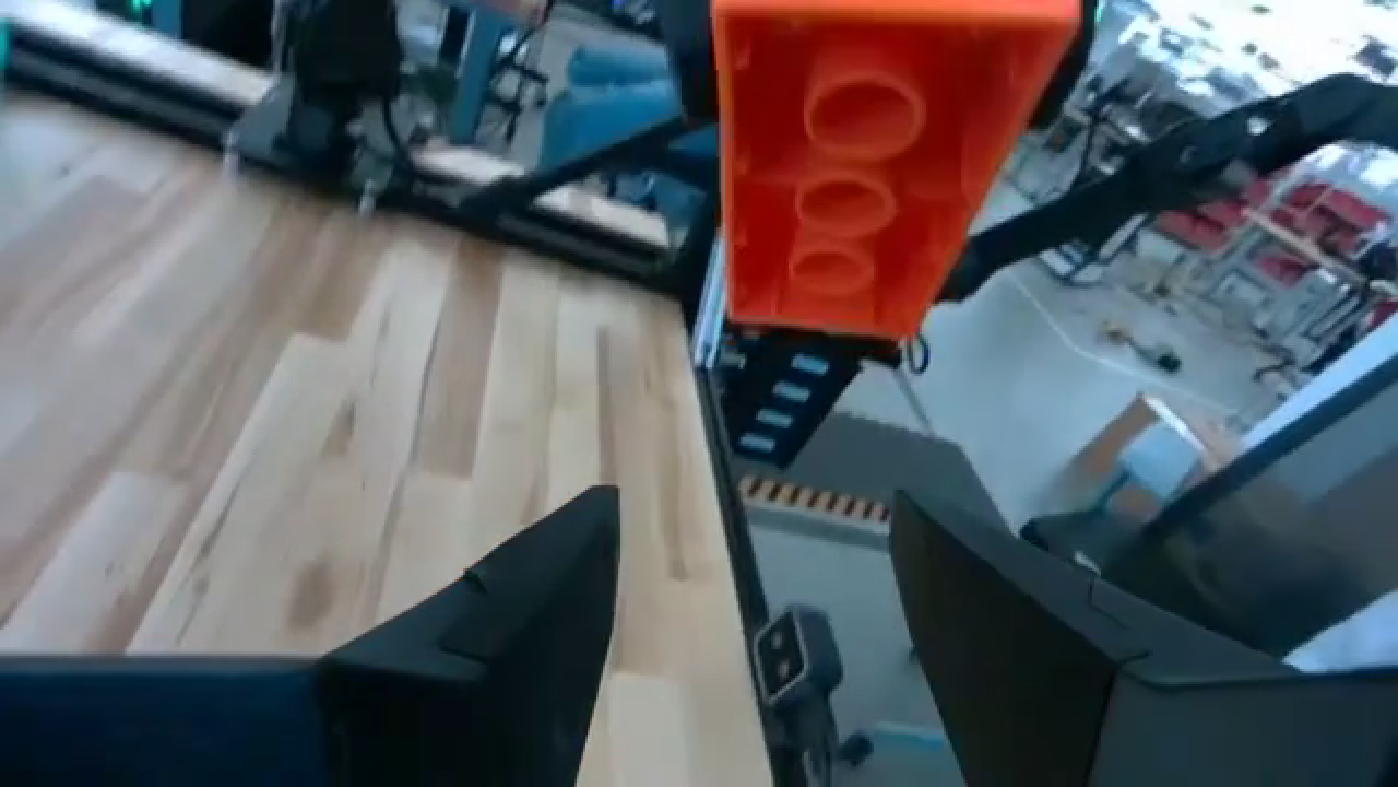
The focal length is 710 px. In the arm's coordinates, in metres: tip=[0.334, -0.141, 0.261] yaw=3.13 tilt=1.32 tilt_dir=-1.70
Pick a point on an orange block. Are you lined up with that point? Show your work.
Orange block: at (846, 160)
Spot straight below the gripper: below the picture
Error right in the picture ≈ -0.017 m
Error up in the picture ≈ 0.002 m
Picture right, in the arm's axes = (cos(yaw), sin(yaw)) = (cos(3.13), sin(3.13)) = (-1.000, 0.012)
Picture up, in the arm's axes = (-sin(yaw), cos(yaw)) = (-0.012, -1.000)
Move = error right × picture right + error up × picture up = -0.017 × (-1.000, 0.012) + 0.002 × (-0.012, -1.000) = (0.017, -0.002) m
Goal = tip + move = (0.334, -0.141) + (0.017, -0.002) = (0.351, -0.143) m
Distance to move = √(0.017² + (-0.002)²) = 0.017 m
Lined up (within 0.02 m)? 0.017 < 0.02, so yes
